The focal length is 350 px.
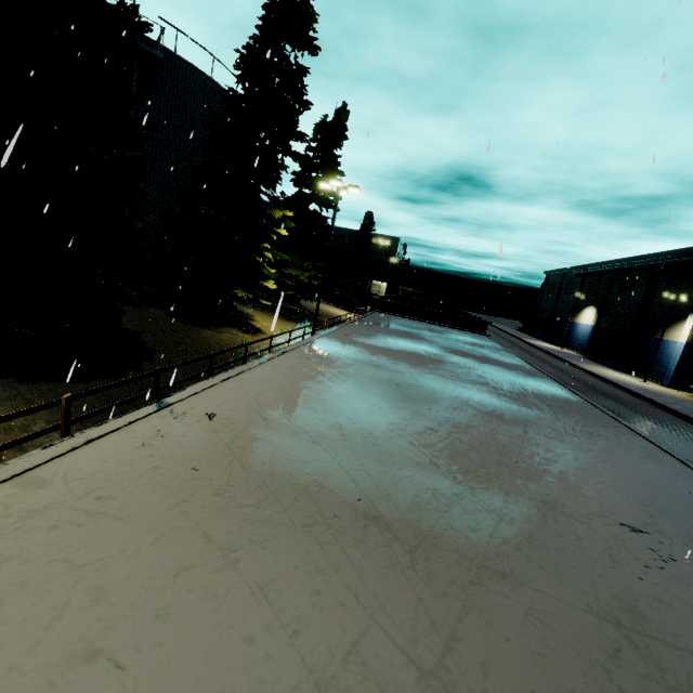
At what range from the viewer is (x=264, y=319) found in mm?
24578

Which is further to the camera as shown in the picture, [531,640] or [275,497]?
[275,497]

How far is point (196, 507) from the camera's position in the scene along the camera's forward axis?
821 mm

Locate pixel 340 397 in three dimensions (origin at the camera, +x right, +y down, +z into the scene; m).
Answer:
(-0.03, 0.26, 1.76)

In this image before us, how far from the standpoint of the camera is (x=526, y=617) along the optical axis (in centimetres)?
70

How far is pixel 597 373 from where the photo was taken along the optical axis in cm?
3803

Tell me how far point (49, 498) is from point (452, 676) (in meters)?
0.87

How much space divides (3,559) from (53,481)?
0.23 m

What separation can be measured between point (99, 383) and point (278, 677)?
11575 millimetres

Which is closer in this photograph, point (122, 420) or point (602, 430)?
point (122, 420)

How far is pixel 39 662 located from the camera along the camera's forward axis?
48 cm

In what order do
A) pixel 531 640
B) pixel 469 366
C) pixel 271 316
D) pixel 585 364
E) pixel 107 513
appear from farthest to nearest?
pixel 585 364 → pixel 271 316 → pixel 469 366 → pixel 107 513 → pixel 531 640

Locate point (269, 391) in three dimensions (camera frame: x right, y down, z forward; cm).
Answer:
(-37, 21, 165)

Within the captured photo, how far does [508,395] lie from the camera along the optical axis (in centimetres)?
250

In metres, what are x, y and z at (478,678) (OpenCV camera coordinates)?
(0.22, 0.55, 0.57)

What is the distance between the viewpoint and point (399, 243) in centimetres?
7456

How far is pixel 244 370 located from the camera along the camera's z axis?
1.85m

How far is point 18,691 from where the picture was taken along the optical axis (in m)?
0.44

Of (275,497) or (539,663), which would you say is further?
(275,497)

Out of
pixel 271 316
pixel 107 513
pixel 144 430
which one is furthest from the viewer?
pixel 271 316

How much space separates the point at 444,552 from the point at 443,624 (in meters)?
0.19

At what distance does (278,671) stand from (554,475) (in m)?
1.25

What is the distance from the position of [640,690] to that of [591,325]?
70.5 metres
